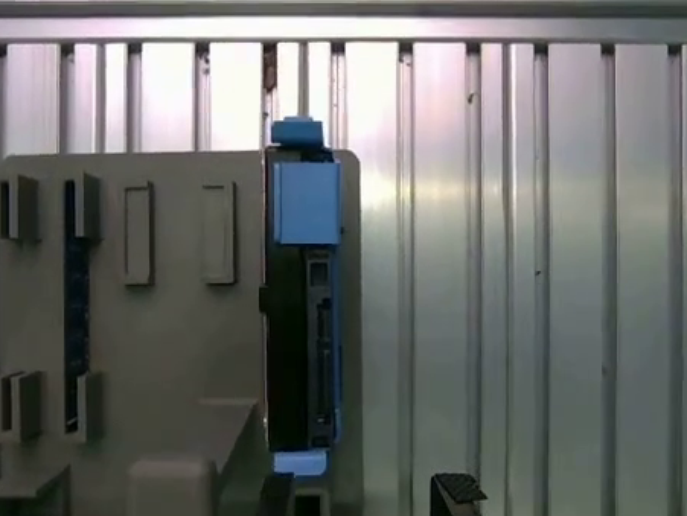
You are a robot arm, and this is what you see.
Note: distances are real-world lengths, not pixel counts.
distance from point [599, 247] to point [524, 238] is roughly 4.5cm
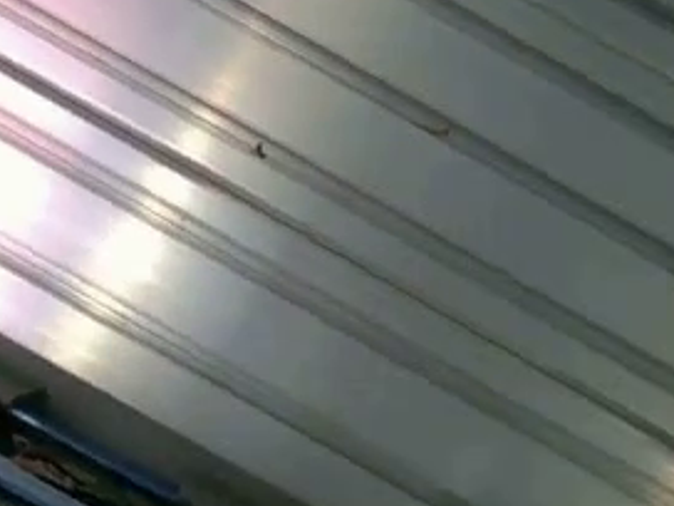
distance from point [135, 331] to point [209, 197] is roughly 5.6cm
